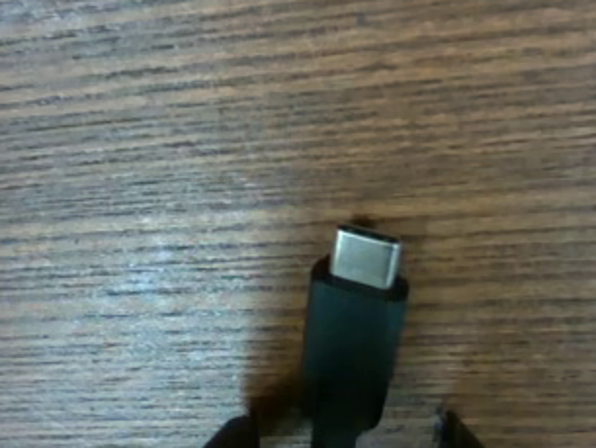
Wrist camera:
- the point at (12, 400) depth from viewpoint: 105 millimeters.
- 3D distance between the point at (512, 192) and the point at (378, 351): 27 millimeters.
- the point at (489, 323) z-depth: 83 millimeters.
- measured distance the point at (489, 323) to the point at (96, 192): 54 millimeters.
- distance from camera to the point at (239, 190): 80 millimeters.
- distance from the point at (333, 53) to the point at (12, 400): 77 millimeters.
- lens-to-point at (378, 351) distance: 84 millimeters.
- the point at (512, 192) distance from lens: 74 millimeters.
